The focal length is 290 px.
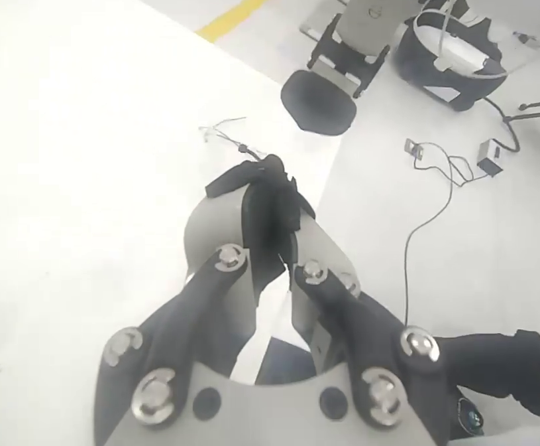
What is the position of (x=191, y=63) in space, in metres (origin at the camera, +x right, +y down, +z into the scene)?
(-0.132, -0.273, 0.477)

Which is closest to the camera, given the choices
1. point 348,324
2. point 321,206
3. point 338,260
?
point 348,324

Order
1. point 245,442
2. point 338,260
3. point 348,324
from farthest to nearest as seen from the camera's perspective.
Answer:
point 338,260 > point 348,324 > point 245,442

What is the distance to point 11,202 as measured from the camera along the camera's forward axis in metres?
0.311

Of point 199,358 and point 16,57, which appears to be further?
point 16,57

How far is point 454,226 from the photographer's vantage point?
1536 millimetres

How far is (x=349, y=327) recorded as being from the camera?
79mm

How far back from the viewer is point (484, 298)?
1.389 m

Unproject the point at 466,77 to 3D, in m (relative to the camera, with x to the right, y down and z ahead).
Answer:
(1.285, -0.958, 1.800)

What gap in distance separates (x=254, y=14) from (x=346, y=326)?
215.4 cm

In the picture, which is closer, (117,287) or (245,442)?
(245,442)

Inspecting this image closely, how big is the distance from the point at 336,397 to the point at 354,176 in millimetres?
1470

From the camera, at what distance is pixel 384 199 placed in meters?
1.447

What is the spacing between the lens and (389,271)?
1278mm

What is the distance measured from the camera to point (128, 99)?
407mm

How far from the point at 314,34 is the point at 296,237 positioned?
220.7 cm

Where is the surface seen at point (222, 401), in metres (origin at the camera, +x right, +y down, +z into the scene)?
(-0.009, 0.035, 0.064)

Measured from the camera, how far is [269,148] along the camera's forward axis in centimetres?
45.7

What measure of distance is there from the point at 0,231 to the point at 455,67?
228.5 cm

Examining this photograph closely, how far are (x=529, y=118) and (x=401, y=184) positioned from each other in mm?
1729

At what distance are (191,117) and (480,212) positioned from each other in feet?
5.912

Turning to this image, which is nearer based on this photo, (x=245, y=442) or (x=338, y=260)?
(x=245, y=442)

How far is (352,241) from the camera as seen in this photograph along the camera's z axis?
4.197 ft
